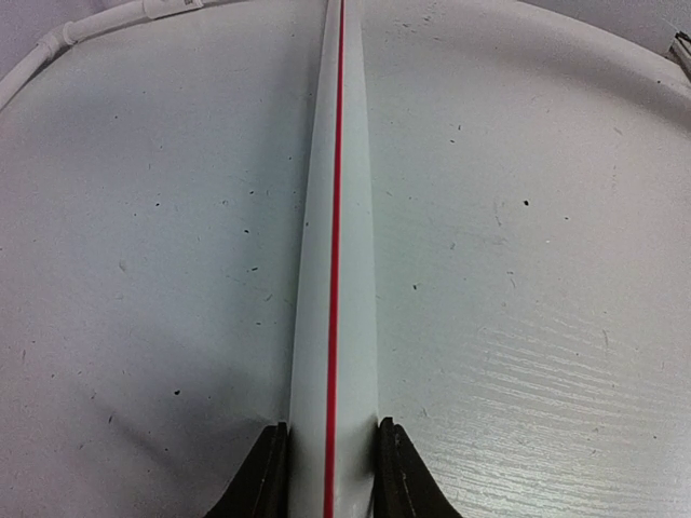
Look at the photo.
Ranking the spot at pixel (335,15) and the spot at pixel (498,148) by distance from the camera, which comes out farther?
Answer:
the spot at pixel (335,15)
What distance is there between the spot at pixel (530,157) and the red-striped white pipe at (336,216)? Roughly is fine.
Answer:
10 cm
What is the Euclidean distance between the spot at pixel (574,455) and the spot at pixel (498,148)? Roughly is fine.
Answer:
14 cm
Does the camera see the red-striped white pipe at (336,216) from a shorter distance than the spot at pixel (574,455)?
Answer:
no
Where along the depth axis is the spot at pixel (258,232), counting from the camera? Roughly is fine.
Answer:
14 cm
